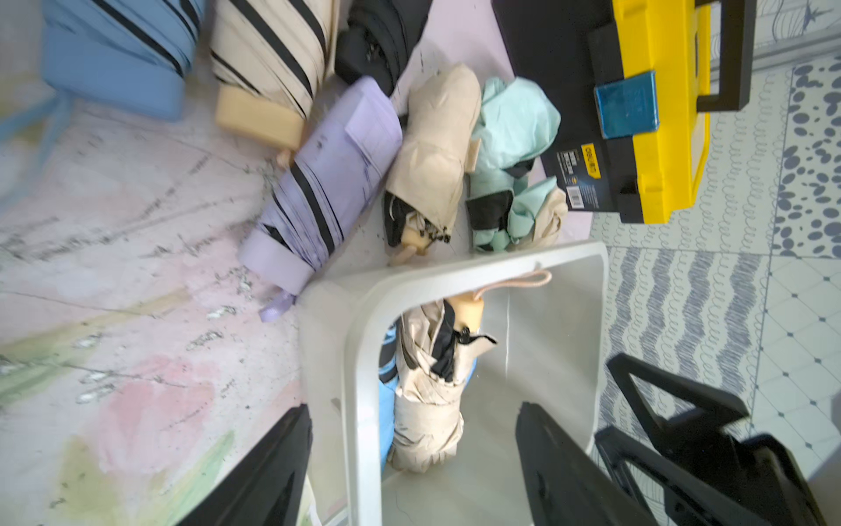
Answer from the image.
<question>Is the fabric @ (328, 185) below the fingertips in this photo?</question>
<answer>No.</answer>
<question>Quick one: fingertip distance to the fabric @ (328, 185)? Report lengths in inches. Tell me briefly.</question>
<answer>About 6.5 inches straight-line.</answer>
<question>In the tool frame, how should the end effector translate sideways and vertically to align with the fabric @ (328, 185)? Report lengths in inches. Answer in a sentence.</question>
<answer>Move the gripper 2.4 inches to the left and 1.4 inches up.</answer>
